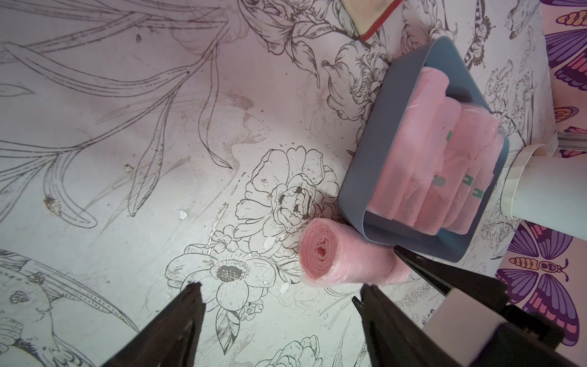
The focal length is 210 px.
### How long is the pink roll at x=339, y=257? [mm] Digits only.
99

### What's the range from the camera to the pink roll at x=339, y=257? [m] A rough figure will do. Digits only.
0.17

